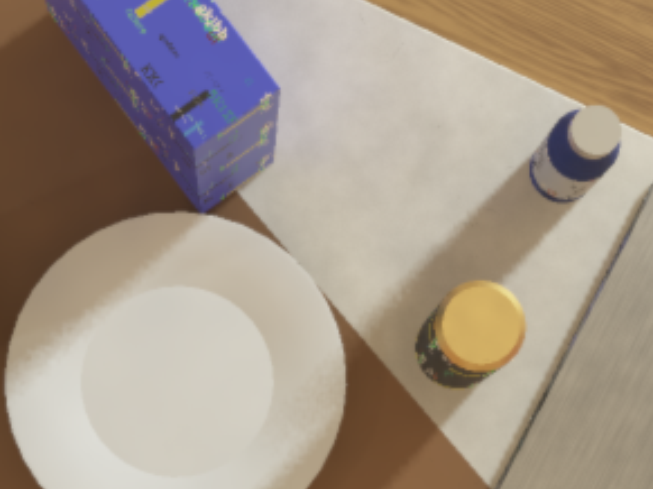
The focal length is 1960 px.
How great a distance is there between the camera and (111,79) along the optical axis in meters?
1.209

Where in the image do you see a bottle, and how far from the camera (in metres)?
[575, 153], 1.171 metres

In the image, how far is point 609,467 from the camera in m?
1.239

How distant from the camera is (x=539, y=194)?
1.277m

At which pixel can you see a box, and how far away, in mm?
(151, 32), 1070 mm

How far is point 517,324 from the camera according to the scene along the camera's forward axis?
3.699 feet

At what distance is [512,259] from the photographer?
1.269 metres

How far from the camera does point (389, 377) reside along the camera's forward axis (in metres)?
1.254

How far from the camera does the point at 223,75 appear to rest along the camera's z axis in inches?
42.06
